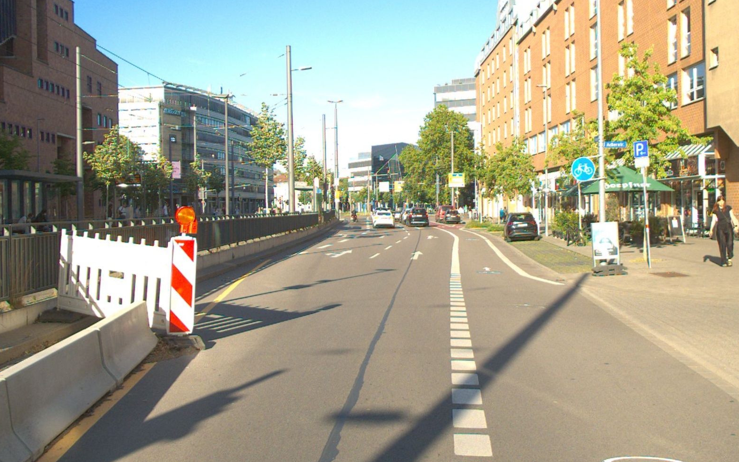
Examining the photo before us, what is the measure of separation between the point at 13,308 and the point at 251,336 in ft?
9.24

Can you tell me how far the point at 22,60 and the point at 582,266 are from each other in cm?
5835

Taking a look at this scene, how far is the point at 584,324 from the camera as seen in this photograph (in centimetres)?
1091

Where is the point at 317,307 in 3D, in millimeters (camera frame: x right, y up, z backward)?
(-850, -1204, -12564)

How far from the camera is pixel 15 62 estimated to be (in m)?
65.5

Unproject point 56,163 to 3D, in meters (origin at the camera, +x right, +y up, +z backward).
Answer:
(-28.73, 5.87, -70.37)

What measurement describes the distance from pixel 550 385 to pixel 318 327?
165 inches

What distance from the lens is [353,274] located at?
1997cm

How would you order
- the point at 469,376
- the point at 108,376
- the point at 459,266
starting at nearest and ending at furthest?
the point at 108,376, the point at 469,376, the point at 459,266

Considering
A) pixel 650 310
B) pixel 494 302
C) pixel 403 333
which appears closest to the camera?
pixel 403 333

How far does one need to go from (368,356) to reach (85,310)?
3.83 m

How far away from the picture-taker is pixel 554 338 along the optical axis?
961 cm

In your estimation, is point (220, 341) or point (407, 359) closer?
point (407, 359)

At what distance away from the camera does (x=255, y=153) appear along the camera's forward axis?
3504cm

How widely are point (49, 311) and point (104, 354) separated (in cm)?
382

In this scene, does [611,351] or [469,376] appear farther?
[611,351]

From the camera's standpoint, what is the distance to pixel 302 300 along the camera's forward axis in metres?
13.7

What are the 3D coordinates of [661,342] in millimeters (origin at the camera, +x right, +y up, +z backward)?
(3640, -1323, -9452)

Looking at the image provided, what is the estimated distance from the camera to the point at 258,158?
35.2m

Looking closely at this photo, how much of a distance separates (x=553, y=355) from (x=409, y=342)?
1738mm

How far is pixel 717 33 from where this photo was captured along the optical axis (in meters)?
32.4

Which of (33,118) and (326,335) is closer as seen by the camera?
(326,335)

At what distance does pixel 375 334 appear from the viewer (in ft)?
31.9
